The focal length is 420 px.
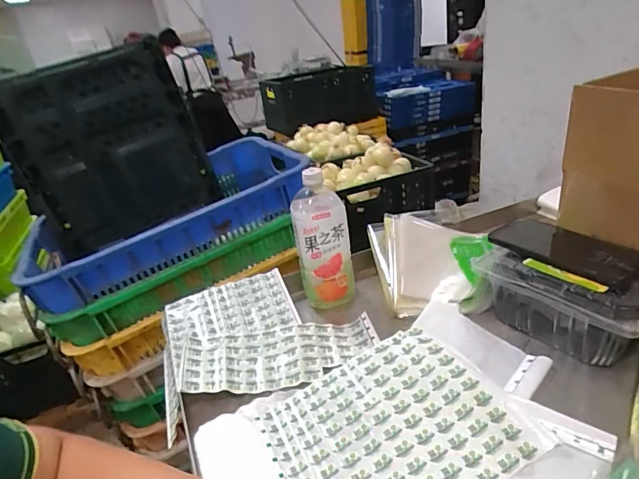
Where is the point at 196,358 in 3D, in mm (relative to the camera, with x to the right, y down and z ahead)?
(-166, 161, 570)

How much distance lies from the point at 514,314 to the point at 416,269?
162 mm

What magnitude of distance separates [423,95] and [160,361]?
8.047 feet

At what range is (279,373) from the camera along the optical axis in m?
0.56

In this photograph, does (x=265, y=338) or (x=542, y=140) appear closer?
(x=265, y=338)

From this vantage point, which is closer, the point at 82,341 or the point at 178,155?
the point at 82,341

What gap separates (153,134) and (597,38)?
1.15m

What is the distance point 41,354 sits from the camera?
1.48 metres

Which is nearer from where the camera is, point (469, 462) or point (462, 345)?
point (469, 462)

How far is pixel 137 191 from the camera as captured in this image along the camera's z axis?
40.36 inches

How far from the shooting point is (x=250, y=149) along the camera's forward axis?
110.8cm

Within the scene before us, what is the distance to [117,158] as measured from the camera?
0.99 m

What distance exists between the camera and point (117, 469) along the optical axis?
1.046ft

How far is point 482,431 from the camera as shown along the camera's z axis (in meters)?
0.44

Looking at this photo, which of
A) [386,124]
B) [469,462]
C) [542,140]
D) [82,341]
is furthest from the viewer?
[386,124]

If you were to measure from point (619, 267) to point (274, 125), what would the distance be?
6.956 ft

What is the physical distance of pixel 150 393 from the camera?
84.9 cm

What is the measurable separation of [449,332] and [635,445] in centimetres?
21.7

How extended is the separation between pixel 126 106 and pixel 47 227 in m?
0.33

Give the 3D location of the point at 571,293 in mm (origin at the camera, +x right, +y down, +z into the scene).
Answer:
(294, 63, 489)

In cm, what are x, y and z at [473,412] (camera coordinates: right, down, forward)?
(16.6, 18.7, 45.2)

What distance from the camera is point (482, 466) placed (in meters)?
0.41

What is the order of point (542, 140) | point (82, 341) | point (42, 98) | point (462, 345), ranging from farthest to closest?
point (542, 140) → point (42, 98) → point (82, 341) → point (462, 345)
